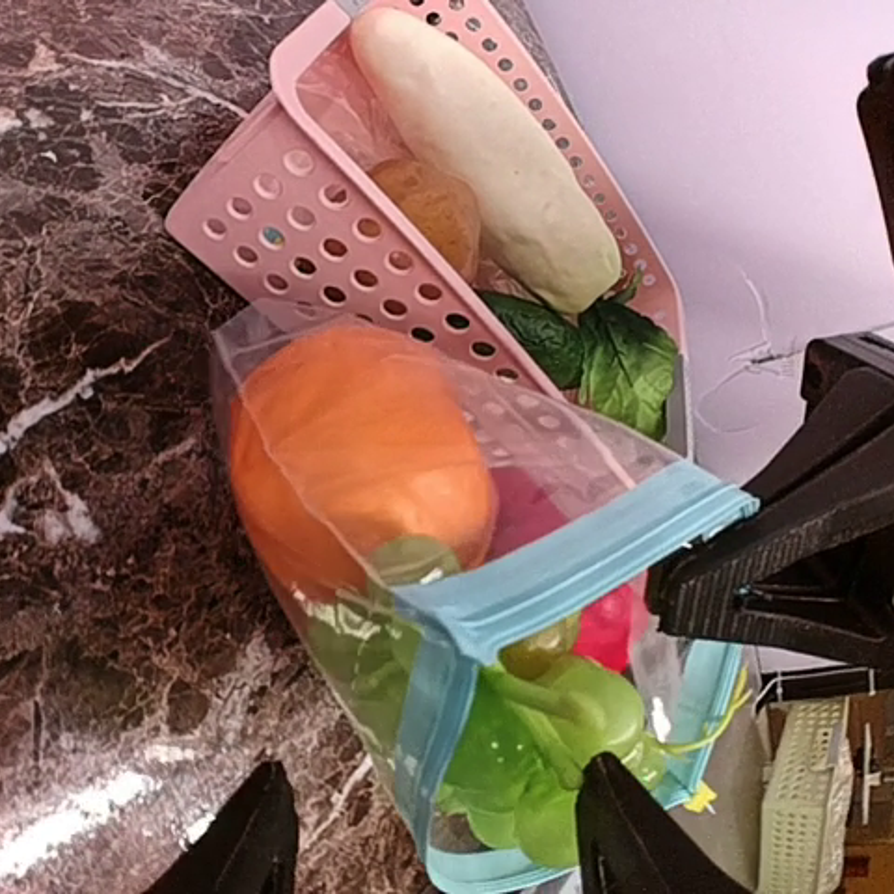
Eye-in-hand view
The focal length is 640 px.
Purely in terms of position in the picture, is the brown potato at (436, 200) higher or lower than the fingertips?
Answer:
Higher
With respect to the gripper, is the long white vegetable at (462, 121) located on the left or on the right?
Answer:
Right
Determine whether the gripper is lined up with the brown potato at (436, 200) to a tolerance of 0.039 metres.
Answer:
No
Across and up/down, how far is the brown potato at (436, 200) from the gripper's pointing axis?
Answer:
0.002 metres right, 0.080 metres up
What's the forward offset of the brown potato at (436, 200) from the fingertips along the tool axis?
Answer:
About 0.189 metres
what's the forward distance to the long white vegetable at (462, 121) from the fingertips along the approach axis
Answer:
About 0.251 metres
